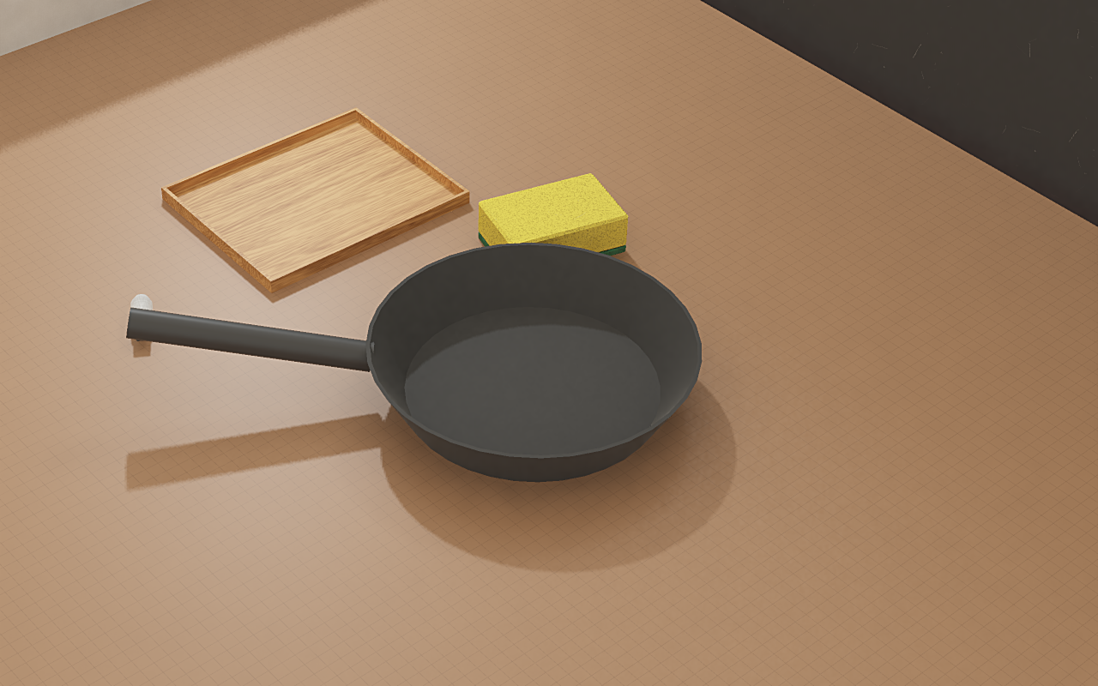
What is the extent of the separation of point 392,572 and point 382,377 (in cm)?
15.9

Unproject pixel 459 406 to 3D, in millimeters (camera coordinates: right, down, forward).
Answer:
(-64, 45, 1460)

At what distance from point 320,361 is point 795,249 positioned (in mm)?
412

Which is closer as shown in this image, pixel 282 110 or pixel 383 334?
pixel 383 334

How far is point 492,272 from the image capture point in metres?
1.540

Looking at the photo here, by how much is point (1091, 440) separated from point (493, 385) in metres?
0.432

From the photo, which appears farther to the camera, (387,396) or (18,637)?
(387,396)

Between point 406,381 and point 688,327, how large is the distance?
20.9 centimetres

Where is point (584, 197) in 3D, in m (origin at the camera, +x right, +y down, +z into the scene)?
(0.028, -0.115, 1.607)

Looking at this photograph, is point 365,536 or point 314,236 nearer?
point 365,536

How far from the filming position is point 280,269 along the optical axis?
1.577m

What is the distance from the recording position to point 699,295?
5.164ft

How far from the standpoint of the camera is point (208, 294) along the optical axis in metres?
1.555

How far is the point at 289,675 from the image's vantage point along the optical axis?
126.6cm

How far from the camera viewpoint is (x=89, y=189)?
165.5 centimetres

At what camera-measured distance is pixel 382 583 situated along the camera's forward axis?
132.9 cm

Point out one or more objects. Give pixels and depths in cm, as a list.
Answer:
- tray (314, 198): 165.1 cm

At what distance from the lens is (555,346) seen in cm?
151.4
